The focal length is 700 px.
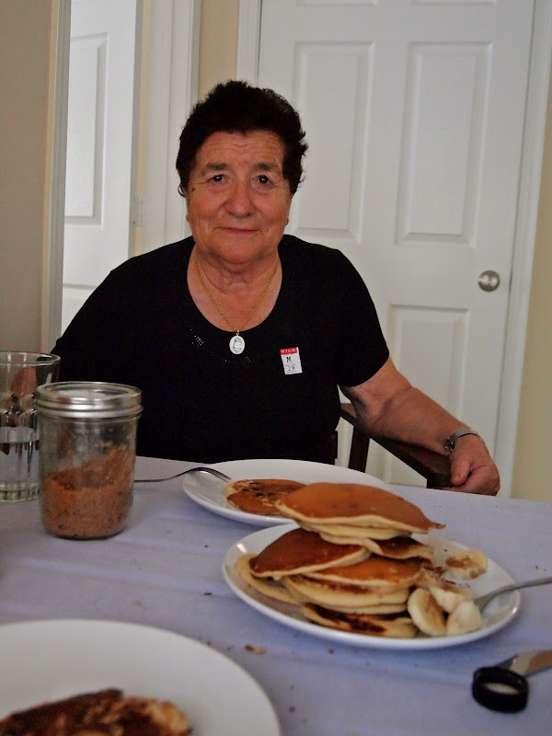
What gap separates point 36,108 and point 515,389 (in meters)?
1.98

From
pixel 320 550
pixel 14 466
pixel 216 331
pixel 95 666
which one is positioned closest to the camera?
pixel 95 666

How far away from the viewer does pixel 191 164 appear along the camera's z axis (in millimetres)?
1591

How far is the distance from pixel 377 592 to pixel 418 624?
4 cm

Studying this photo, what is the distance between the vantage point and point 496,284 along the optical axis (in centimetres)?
274

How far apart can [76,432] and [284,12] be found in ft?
8.23

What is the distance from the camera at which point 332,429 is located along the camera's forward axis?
5.44 ft

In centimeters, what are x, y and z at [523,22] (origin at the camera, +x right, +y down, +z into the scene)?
(92, -129, 262)

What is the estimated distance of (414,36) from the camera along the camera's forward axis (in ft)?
8.90

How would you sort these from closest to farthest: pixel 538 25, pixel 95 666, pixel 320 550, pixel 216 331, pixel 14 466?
pixel 95 666
pixel 320 550
pixel 14 466
pixel 216 331
pixel 538 25

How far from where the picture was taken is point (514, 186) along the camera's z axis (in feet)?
8.86

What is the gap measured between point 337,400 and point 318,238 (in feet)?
4.47

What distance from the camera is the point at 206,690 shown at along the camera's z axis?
1.62 feet

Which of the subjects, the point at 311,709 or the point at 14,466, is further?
the point at 14,466

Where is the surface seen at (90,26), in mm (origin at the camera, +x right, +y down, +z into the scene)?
(-771, -1421, 2916)

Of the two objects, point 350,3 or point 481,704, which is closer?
point 481,704

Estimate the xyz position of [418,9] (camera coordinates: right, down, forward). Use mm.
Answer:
(547, -1380, 2699)

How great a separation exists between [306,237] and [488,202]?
727 millimetres

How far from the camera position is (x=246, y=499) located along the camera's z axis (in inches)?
37.0

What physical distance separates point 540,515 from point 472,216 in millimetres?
1916

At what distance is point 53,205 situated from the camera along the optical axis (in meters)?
1.78

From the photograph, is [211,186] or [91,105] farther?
[91,105]

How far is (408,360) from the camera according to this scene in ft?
9.40
